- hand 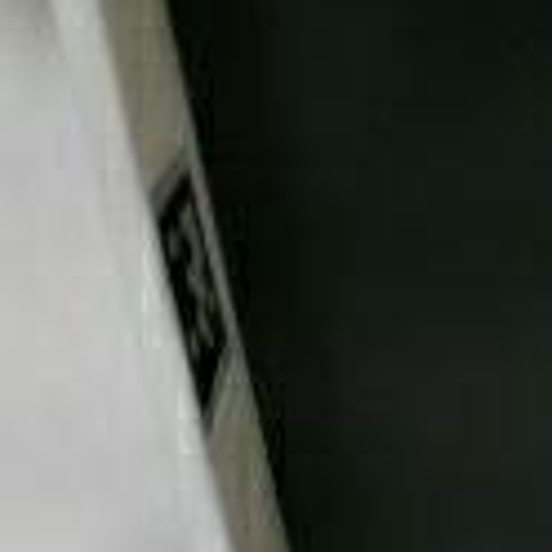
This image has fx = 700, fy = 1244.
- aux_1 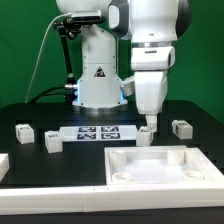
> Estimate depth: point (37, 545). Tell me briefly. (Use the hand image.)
The depth is 15.6 cm.
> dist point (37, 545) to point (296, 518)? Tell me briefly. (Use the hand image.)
I'd say 5.5 cm.
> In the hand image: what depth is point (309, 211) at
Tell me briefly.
The depth is 13.8 cm.
